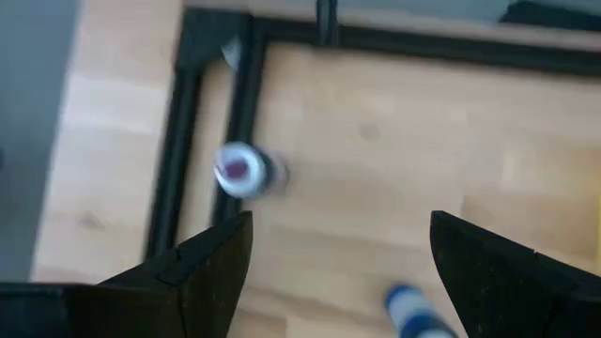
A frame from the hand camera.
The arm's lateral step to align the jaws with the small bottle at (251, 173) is 4.1 centimeters left.
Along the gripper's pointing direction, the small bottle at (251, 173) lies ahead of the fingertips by 7.3 centimeters.
